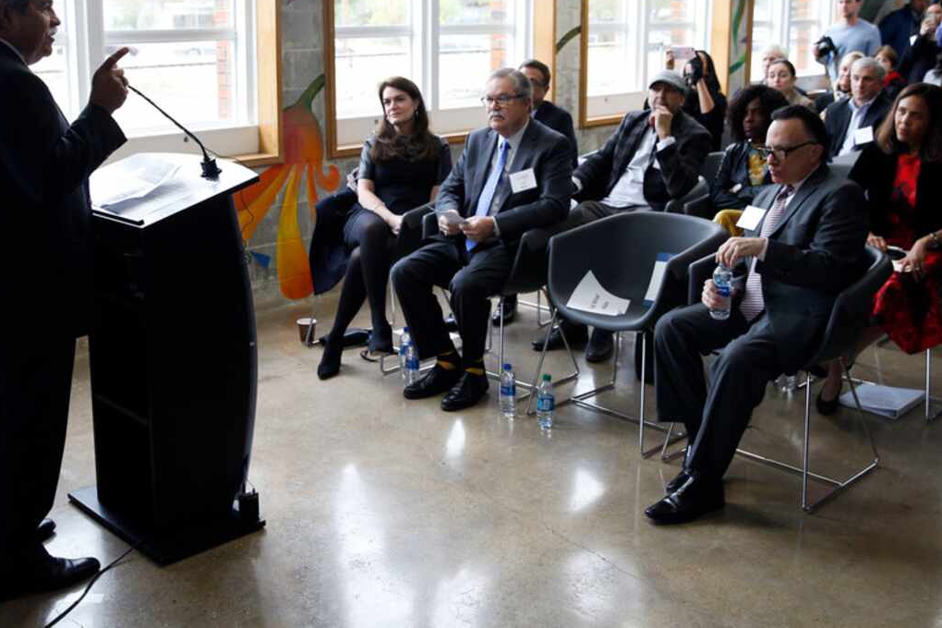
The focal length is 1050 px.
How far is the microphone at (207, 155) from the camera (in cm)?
311.9
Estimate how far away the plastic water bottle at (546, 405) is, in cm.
429.3
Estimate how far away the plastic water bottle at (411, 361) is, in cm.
478.9
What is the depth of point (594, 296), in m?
4.34
